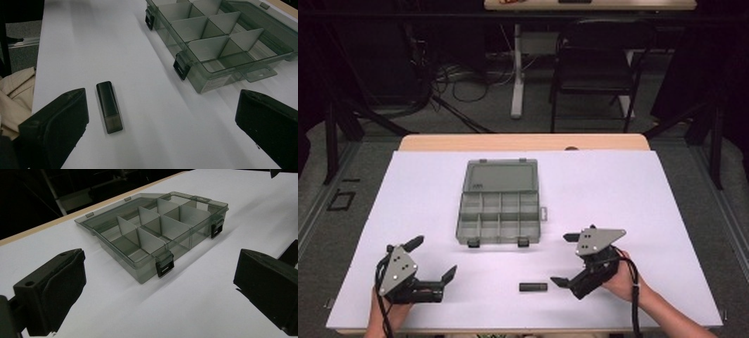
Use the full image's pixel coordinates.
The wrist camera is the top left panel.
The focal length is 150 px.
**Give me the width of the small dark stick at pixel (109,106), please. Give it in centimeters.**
1.7 cm

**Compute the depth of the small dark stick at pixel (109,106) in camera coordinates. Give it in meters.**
0.166 m

